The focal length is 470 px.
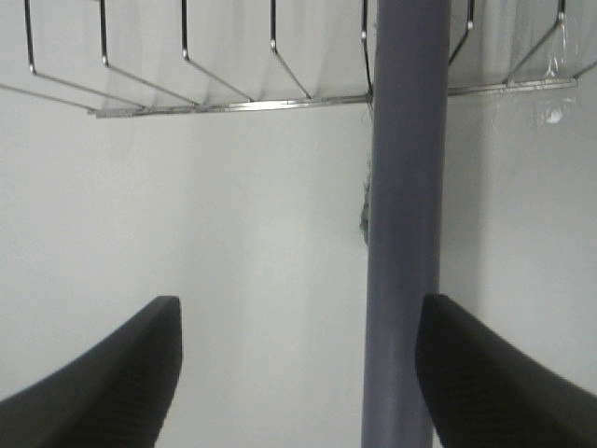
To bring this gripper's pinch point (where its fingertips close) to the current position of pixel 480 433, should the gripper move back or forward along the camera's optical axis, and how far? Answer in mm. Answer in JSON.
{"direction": "back", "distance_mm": 42}

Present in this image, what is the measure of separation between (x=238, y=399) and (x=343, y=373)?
0.078m

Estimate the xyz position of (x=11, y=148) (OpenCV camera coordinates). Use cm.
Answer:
(-21.0, -4.3, 34.5)

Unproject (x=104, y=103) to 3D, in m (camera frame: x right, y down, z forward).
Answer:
(-0.134, -0.073, 0.326)

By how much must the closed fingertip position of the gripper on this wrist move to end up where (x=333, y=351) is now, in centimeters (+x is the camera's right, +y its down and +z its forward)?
(2.3, 6.4, 19.2)

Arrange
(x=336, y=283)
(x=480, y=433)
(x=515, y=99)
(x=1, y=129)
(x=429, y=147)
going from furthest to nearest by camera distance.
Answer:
(x=1, y=129), (x=336, y=283), (x=515, y=99), (x=429, y=147), (x=480, y=433)

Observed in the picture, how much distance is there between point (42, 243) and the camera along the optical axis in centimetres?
34.9

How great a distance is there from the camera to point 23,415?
0.067m

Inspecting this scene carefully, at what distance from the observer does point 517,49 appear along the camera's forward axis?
0.888 ft

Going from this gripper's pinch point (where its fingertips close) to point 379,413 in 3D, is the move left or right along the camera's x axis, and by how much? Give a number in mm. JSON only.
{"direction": "right", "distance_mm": 32}

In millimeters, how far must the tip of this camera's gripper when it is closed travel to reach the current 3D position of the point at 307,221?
188

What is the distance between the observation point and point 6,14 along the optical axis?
0.334 m

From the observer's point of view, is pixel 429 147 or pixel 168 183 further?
pixel 168 183

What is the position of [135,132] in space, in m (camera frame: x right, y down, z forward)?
(-0.113, -0.053, 0.325)

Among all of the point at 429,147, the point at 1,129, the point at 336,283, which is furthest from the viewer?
the point at 1,129

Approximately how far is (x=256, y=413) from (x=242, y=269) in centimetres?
10.3

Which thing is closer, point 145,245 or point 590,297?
point 590,297

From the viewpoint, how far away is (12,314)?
0.361m

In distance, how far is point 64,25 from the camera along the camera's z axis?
0.326 metres

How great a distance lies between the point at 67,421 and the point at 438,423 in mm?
71

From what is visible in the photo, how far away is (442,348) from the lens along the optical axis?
9.6 cm

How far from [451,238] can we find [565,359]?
9.8 centimetres

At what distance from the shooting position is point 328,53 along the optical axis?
0.960 ft

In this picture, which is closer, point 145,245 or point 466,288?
point 466,288

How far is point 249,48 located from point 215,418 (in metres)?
0.257

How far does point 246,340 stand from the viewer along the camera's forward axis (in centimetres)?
32.4

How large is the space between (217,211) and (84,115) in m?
0.117
